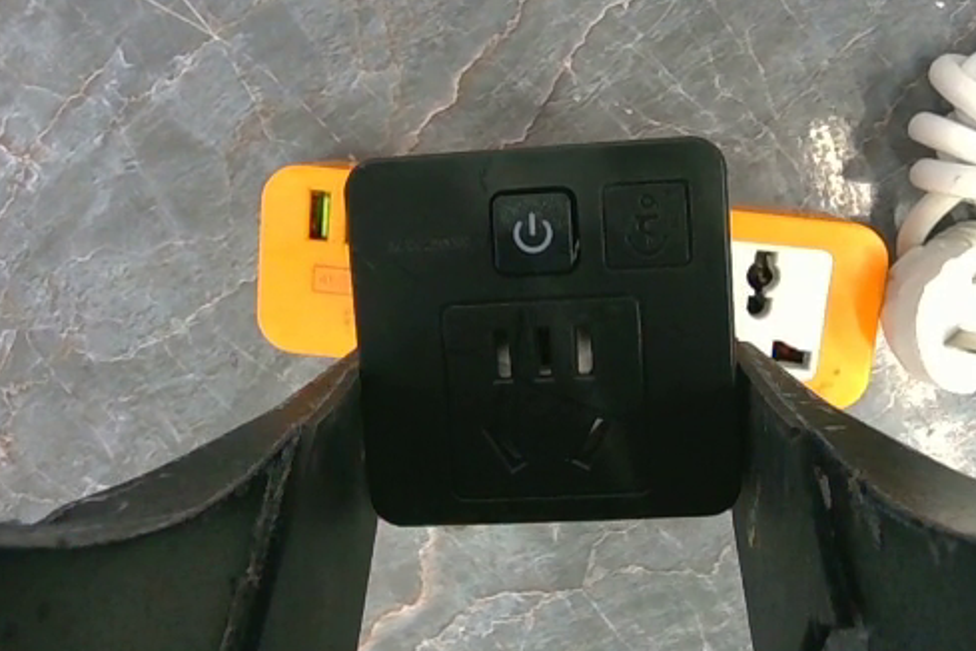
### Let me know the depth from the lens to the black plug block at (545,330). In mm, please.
122

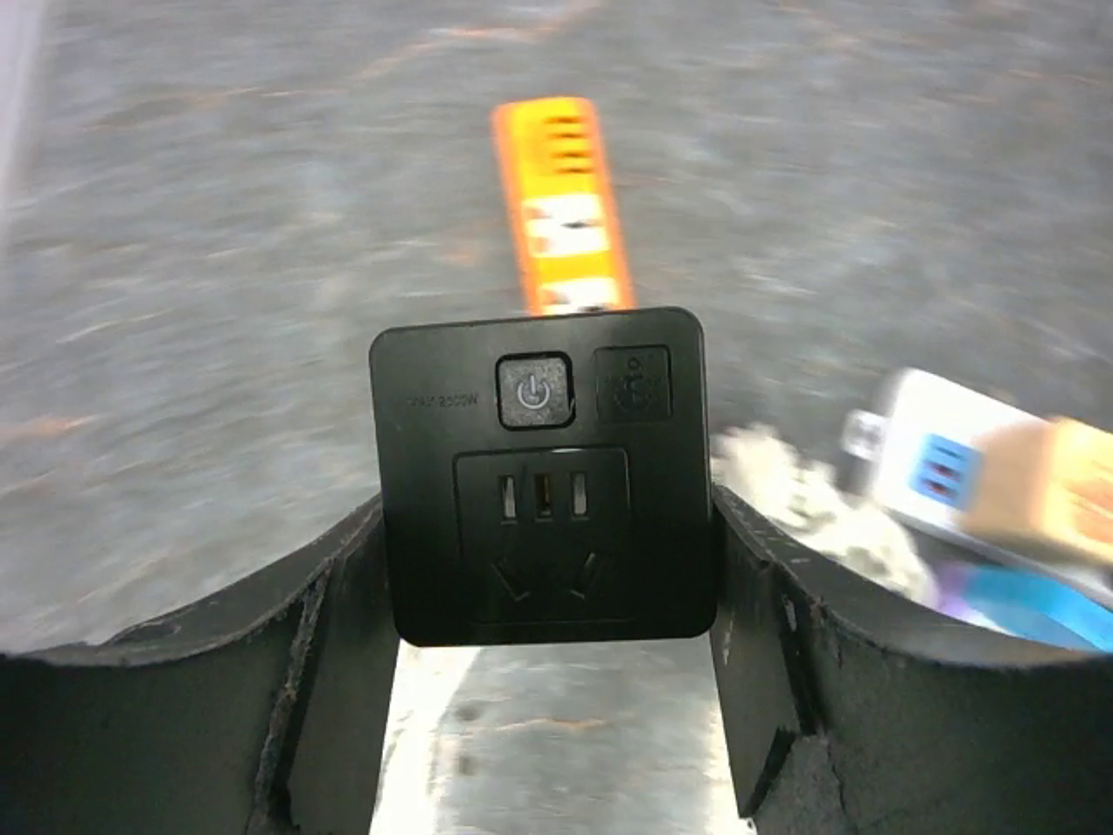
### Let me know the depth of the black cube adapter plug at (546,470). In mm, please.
121

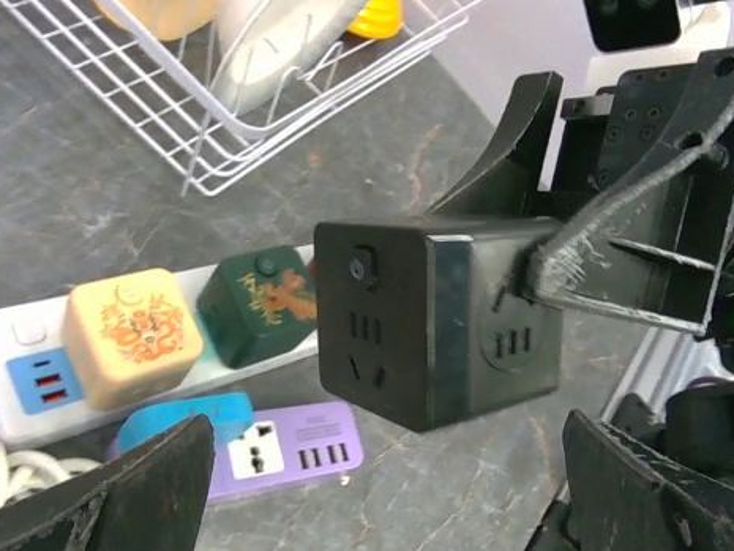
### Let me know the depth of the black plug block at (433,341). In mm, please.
170

